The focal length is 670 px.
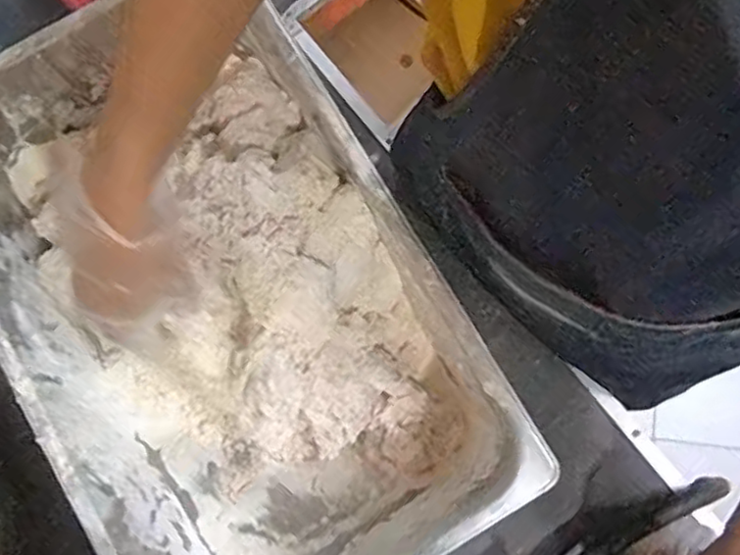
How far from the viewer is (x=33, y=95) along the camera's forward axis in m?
0.617

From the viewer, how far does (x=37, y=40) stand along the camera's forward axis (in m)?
0.573

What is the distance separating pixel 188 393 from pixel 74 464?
129 millimetres

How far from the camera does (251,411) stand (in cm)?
59.2

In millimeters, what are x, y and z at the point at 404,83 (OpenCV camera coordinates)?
(58, -323, 1111)

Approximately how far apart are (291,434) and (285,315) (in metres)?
0.120

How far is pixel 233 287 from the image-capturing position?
2.038 feet

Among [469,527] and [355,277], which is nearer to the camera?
[469,527]

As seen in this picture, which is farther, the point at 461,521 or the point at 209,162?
the point at 209,162

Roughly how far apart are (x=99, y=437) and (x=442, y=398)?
0.297 m

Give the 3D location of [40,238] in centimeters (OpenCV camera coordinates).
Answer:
(-31.5, -3.7, 65.6)

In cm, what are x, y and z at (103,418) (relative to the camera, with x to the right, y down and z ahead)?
(-22.9, 12.1, 59.1)

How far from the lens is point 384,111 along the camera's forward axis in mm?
1114

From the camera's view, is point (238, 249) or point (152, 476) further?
point (152, 476)

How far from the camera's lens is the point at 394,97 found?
43.67 inches

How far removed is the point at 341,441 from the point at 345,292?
140 millimetres

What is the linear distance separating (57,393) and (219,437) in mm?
156

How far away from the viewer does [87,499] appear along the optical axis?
1.702ft

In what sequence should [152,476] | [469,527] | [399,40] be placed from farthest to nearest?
1. [399,40]
2. [152,476]
3. [469,527]

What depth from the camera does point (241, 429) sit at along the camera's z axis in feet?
2.125

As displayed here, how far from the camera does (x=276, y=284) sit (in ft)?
1.873

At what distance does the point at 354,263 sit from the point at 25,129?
1.126ft

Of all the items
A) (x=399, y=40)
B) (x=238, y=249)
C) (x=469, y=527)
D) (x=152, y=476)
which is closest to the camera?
(x=469, y=527)
